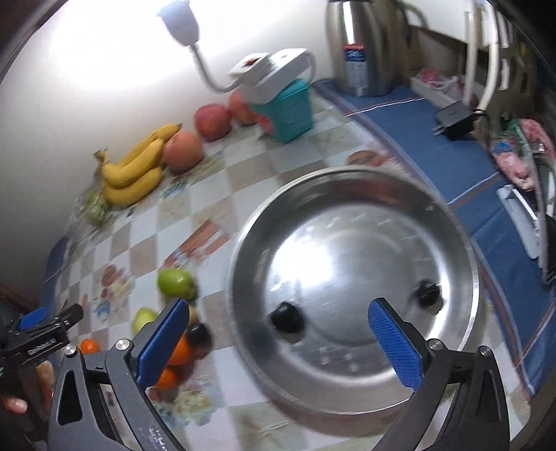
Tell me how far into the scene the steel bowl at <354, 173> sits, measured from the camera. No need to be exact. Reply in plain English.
Relative to the camera, the steel bowl at <354, 173> sits at a depth of 20 centimetres.

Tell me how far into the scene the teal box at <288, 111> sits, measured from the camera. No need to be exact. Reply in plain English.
Relative to the camera, the teal box at <288, 111> sits at a depth of 26 centimetres.

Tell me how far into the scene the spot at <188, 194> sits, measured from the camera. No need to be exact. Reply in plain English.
Relative to the camera, the spot at <188, 194> sits at a depth of 31 centimetres.

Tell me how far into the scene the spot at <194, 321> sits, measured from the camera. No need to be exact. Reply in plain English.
Relative to the camera, the spot at <194, 321> sits at a depth of 20 centimetres.

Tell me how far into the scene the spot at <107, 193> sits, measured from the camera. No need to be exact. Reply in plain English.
Relative to the camera, the spot at <107, 193> sits at a depth of 34 centimetres.

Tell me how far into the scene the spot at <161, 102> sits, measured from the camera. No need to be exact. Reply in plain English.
Relative to the camera, the spot at <161, 102> sits at a depth of 34 centimetres.

